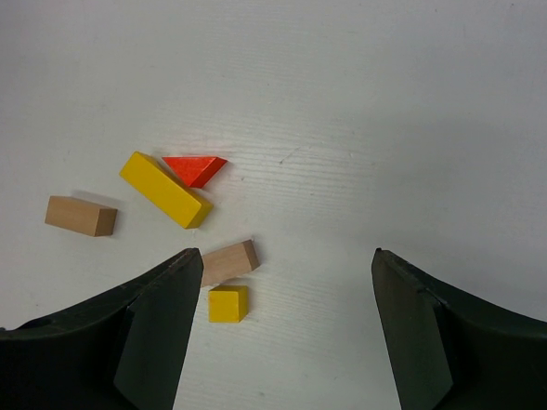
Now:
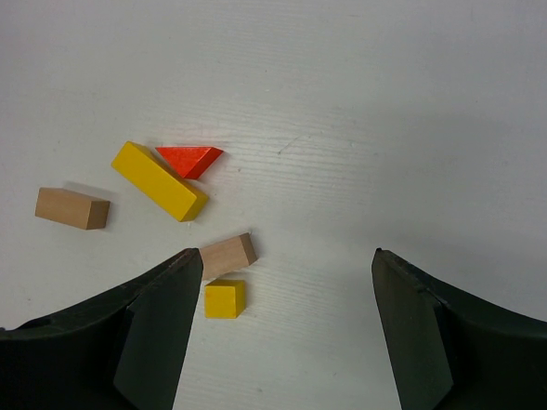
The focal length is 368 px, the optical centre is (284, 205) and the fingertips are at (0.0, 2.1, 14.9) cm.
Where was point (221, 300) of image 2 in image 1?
[224, 305]
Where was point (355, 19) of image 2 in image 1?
[353, 35]
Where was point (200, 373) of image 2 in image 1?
[203, 377]
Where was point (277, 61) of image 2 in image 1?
[279, 75]
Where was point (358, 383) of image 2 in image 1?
[359, 387]
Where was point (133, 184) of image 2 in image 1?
[140, 192]
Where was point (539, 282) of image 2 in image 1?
[537, 288]
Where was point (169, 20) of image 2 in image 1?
[176, 36]
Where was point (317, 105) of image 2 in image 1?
[317, 117]
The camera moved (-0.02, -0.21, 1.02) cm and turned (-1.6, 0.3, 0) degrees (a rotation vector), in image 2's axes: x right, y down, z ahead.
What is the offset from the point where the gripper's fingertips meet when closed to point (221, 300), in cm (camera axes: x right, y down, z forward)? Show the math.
In image 1: (224, 305)
Lens distortion: small
With the camera's turn undone = (224, 305) rotated by (1.6, -0.3, 0) degrees = (222, 294)
Parallax in y = 294 − 300 = -6 px, too small to triangulate
Depth by eye ≈ 27.7 cm
Right of the camera = (x − centre x) × depth ÷ focal length = (221 − 284) × 27.7 ÷ 368 = -4.7 cm
Down from the camera = (y − centre y) × depth ÷ focal length = (300 − 205) × 27.7 ÷ 368 = 7.2 cm
Offset = (right, down, depth) − fingertips = (-4.7, 7.2, 27.7) − (0.0, 2.1, 14.9) = (-4.7, 5.1, 12.8) cm
Between the fingers? no
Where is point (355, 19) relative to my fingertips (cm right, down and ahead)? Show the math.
In image 1: (353, 35)
Lens distortion: small
With the camera's turn undone = (353, 35) rotated by (1.6, -0.3, 0) degrees = (352, 23)
Parallax in y = 23 − 19 = 4 px, too small to triangulate
Depth by eye ≈ 28.1 cm
Right of the camera ≈ 5.5 cm
Down from the camera ≈ -14.4 cm
Offset = (right, down, depth) − fingertips = (5.5, -14.4, 28.1) − (0.0, 2.1, 14.9) = (5.5, -16.5, 13.2) cm
Between the fingers? no
